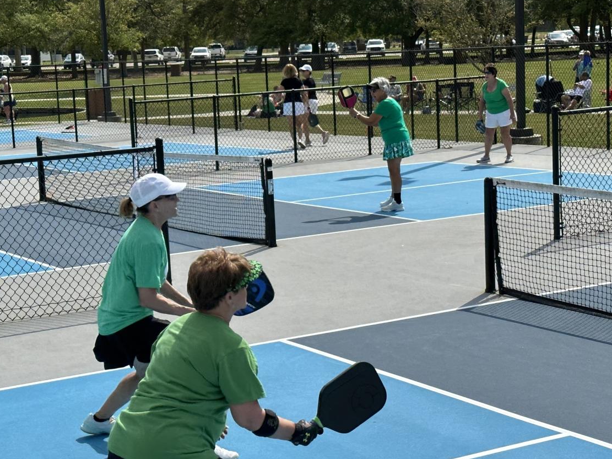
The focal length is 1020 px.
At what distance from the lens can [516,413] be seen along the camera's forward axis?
680cm

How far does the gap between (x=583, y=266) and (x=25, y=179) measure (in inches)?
489

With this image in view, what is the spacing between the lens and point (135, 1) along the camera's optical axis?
74.5 meters

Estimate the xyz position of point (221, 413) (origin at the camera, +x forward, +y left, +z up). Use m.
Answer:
(4.01, 0.33, -0.72)

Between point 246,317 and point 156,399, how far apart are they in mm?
5543

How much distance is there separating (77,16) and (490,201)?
59.7 meters

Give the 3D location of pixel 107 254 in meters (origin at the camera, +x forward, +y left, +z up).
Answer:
(12.78, 2.48, -0.31)

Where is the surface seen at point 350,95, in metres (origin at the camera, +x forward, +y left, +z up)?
(15.19, -0.65, 1.99)

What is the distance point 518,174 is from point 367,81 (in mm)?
14294

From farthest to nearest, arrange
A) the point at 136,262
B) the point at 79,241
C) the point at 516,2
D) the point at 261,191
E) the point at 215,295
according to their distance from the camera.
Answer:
the point at 516,2
the point at 261,191
the point at 79,241
the point at 136,262
the point at 215,295

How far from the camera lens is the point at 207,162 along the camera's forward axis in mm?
21632

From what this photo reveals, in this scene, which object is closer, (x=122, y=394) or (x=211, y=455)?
(x=211, y=455)

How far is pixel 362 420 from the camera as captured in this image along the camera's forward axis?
4115 mm

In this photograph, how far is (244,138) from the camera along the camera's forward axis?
88.7ft

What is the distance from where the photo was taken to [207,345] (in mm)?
3851

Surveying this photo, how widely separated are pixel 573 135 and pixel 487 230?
14759 millimetres

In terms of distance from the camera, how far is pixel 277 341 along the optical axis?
8.67 meters

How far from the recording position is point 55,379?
7.92 metres

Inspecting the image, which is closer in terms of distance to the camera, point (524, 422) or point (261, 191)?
point (524, 422)

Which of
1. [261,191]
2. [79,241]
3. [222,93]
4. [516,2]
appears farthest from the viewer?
[222,93]

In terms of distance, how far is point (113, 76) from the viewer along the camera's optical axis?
68169 mm

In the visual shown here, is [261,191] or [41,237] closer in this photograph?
[41,237]

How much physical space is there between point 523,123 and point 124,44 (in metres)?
47.6
